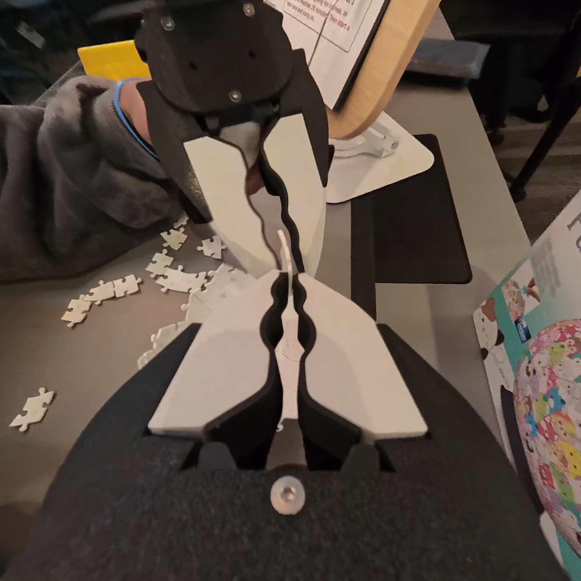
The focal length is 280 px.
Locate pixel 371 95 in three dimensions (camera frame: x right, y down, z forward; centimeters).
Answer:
(5.9, -14.0, 21.0)

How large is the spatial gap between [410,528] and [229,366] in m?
0.052

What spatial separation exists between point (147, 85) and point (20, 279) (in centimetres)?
35.9

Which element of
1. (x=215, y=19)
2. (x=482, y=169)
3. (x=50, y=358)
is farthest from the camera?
(x=482, y=169)

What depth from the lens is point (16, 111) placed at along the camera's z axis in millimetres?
296

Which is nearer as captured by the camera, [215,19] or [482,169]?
[215,19]

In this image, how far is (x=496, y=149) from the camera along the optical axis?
1355 millimetres

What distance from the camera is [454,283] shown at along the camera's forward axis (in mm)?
283

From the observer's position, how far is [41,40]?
2.896 m

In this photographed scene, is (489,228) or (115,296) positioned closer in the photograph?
(489,228)

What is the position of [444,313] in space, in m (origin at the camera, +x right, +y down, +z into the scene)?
(0.147, 0.023, 0.267)

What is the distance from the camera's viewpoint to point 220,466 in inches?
2.16

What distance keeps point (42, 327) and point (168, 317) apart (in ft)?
0.501

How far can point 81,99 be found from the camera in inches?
9.65

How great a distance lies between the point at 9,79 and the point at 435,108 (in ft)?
12.552

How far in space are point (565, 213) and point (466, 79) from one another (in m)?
0.435

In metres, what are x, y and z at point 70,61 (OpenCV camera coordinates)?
(-2.196, -2.273, 2.933)

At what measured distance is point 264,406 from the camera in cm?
6.8

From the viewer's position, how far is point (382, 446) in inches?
2.36

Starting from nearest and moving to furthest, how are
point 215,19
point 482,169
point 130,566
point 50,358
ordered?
point 130,566 < point 215,19 < point 50,358 < point 482,169

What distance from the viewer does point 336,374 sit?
2.99 inches

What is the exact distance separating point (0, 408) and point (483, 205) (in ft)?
1.820

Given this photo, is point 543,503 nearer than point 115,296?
Yes
